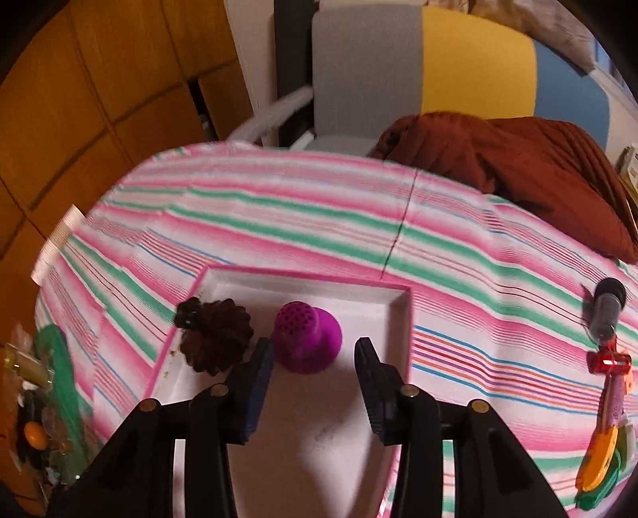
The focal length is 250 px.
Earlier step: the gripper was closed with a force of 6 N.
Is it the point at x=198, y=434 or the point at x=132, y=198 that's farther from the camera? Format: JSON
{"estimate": "point at x=132, y=198"}

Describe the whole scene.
A table covered with a pink, green and white striped cloth holds a pink-rimmed tray with a purple item and a dark brown item in it, and black gripper fingers reach in from the bottom. Colourful tools or utensils lie at the right edge, and a mix of objects sits at the left edge. Behind the table are a chair with grey, yellow and blue sections, a reddish-brown cloth and wooden panelling.

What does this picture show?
A robot gripper is held over a white tray with a pink rim that contains a purple object and a dark brown, fruit-like object, on a table with a striped cloth.

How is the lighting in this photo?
The table is evenly and brightly lit, while the lower left corner is darker.

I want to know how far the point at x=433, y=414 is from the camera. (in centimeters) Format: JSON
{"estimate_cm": 6.3}

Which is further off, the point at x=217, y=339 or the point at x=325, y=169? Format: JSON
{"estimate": "point at x=325, y=169"}

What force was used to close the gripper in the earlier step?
The gripper was closed with a force of 6 N.

